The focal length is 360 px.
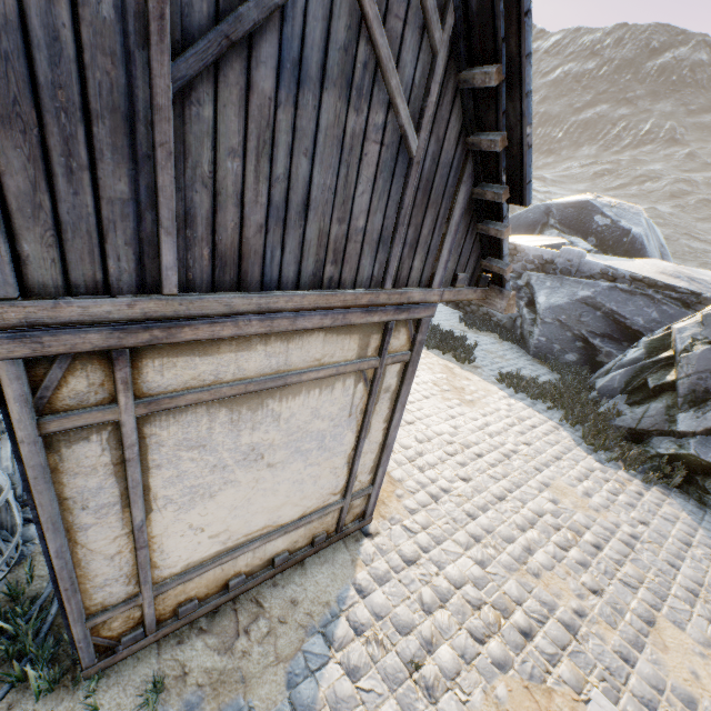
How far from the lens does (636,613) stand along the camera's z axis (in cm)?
418

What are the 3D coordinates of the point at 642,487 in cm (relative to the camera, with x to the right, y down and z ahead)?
(514, 236, 636)

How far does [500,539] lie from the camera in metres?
4.76

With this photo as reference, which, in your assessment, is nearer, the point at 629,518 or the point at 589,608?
the point at 589,608

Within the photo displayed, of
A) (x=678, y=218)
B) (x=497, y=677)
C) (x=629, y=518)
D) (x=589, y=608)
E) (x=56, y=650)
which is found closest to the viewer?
(x=56, y=650)

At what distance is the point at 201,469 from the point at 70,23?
7.97 feet

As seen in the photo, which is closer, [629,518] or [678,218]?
[629,518]

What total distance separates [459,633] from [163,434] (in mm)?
3527

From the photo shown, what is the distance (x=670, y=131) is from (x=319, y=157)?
87.7m

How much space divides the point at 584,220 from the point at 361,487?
21.7 m

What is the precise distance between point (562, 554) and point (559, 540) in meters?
0.24

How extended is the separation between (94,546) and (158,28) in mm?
2896

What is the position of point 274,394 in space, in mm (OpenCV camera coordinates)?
(-611, 299, 2697)

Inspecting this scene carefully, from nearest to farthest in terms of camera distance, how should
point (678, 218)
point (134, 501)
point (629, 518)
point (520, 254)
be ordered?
point (134, 501) → point (629, 518) → point (520, 254) → point (678, 218)

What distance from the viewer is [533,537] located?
4.90 meters

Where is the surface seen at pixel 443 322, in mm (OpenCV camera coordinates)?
(3162, -1173, 12727)

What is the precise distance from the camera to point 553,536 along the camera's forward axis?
16.4 feet

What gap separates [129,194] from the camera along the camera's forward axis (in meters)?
1.65

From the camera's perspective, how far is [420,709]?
303 cm

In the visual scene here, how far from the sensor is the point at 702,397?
22.5 feet

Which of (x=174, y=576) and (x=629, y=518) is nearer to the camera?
(x=174, y=576)

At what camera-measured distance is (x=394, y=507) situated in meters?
4.91

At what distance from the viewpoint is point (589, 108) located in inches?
2717
